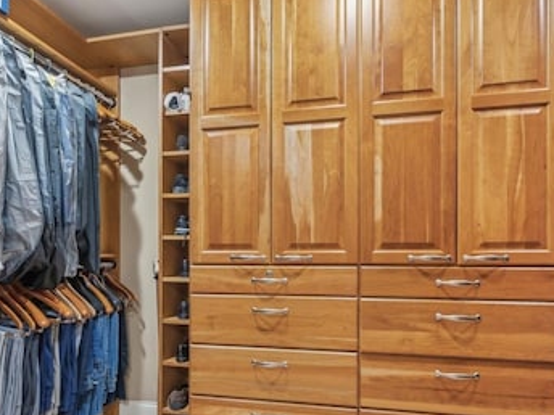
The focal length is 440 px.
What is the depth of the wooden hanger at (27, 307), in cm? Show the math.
Opposite edges: (4, 287), (48, 326)
Actual size ≈ 27.7 cm
Size in pixels = √((48 − 4)² + (326 − 287)²) = 59 px
Distance from the camera = focal length × actual size ÷ size in pixels = 440 × 27.7 ÷ 59 = 206.6 cm
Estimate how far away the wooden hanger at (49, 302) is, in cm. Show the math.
Opposite edges: (19, 286), (74, 316)
Actual size ≈ 31.4 cm
Size in pixels = √((74 − 19)² + (316 − 286)²) = 63 px
Distance from the camera = focal length × actual size ÷ size in pixels = 440 × 31.4 ÷ 63 = 219.3 cm
